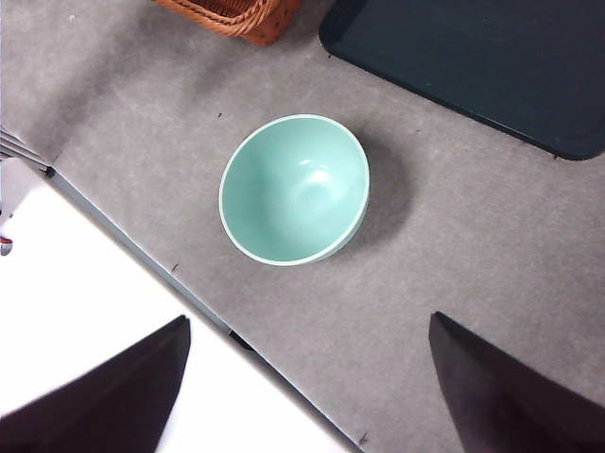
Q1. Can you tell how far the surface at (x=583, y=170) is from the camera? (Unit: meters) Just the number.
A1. 0.305

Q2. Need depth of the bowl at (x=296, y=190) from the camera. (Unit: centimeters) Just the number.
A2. 37.0

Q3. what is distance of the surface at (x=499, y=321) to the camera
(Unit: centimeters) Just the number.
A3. 29.7

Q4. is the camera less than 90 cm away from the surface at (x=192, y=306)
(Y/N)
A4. Y.

